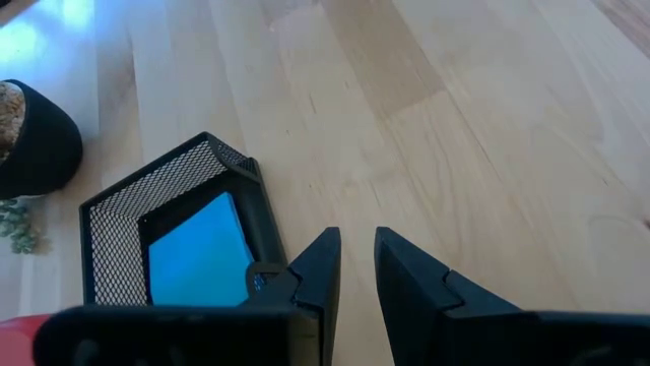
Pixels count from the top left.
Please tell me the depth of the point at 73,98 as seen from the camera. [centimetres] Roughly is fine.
34 centimetres
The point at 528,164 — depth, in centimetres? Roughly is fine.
17 centimetres
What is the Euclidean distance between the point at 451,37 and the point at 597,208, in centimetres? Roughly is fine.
13 centimetres
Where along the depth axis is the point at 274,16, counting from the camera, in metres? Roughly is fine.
0.27 metres
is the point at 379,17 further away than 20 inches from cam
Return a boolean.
False
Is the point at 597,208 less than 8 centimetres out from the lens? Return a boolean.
False
